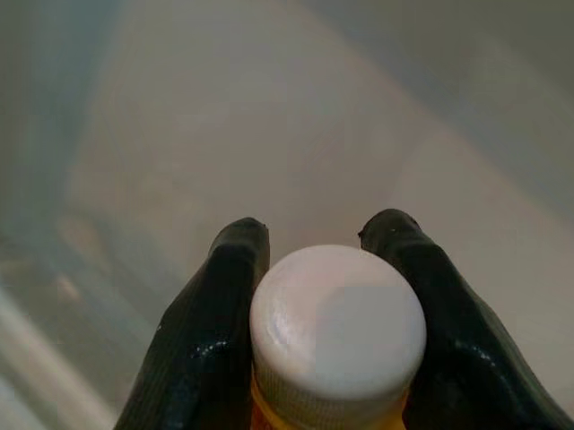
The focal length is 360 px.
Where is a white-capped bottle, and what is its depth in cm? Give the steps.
Position in the image: (337, 328)
Endpoints: (251, 337), (425, 337)
Apparent size = 425 - 251 = 174 px
Actual size ≈ 2.9 cm
Depth = focal length * actual size / apparent size = 360 * 2.9 / 174 = 6.0 cm
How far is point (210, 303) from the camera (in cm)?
6.2
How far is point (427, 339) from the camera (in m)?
0.061
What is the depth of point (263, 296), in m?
0.063
